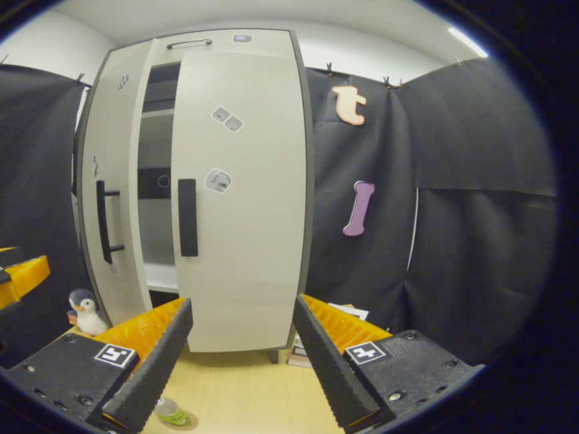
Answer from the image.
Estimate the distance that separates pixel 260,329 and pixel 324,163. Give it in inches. 32.9 inches
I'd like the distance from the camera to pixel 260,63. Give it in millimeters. 329 millimeters
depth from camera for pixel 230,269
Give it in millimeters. 370 millimeters
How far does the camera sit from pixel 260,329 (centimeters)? 41.2 centimeters
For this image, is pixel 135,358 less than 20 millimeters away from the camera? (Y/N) N
